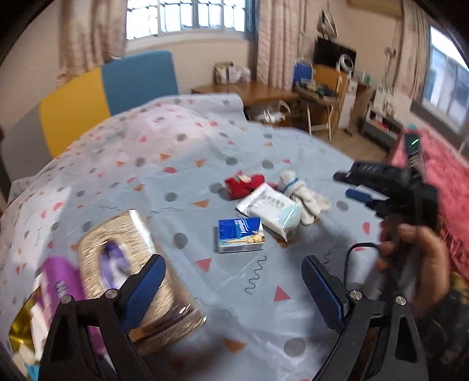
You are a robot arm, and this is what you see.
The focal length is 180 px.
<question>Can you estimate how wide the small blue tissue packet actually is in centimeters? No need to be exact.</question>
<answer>About 8 cm across.</answer>
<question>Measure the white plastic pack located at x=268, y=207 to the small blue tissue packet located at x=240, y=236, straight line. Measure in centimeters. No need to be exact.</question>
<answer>About 8 cm apart.</answer>
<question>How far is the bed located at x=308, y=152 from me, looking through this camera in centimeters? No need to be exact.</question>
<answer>Its depth is about 50 cm.</answer>
